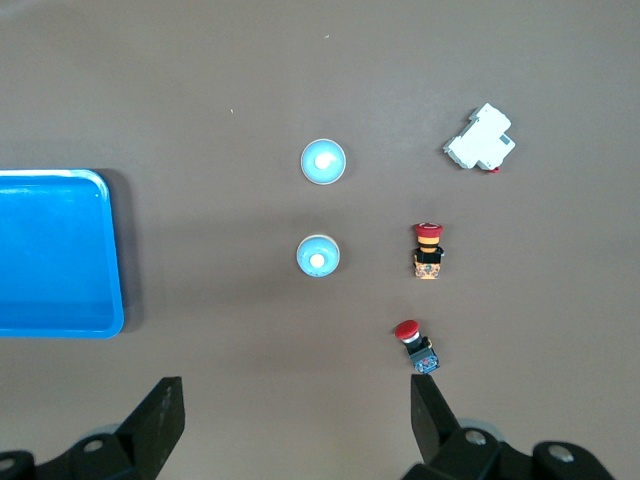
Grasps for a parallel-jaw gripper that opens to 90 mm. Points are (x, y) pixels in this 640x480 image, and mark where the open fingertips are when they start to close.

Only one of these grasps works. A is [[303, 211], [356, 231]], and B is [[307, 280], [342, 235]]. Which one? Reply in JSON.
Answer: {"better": "B", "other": "misses"}

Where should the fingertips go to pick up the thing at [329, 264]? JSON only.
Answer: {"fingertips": [[292, 245], [344, 263]]}

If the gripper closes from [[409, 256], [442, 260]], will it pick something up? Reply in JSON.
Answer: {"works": true}

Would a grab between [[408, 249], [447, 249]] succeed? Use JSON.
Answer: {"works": true}

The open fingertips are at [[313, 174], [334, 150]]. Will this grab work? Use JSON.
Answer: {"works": false, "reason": "too_narrow"}

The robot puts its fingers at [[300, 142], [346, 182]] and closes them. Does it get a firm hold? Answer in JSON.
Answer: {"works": true}

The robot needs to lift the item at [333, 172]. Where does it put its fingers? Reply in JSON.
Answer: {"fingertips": [[321, 190], [326, 132]]}

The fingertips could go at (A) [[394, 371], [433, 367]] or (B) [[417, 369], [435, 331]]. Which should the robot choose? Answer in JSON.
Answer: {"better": "B", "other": "finger_hits_object"}

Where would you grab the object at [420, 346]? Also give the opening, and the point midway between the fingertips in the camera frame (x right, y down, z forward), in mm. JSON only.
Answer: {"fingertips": [[401, 353], [435, 335]], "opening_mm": 60, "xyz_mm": [148, 159, 595]}

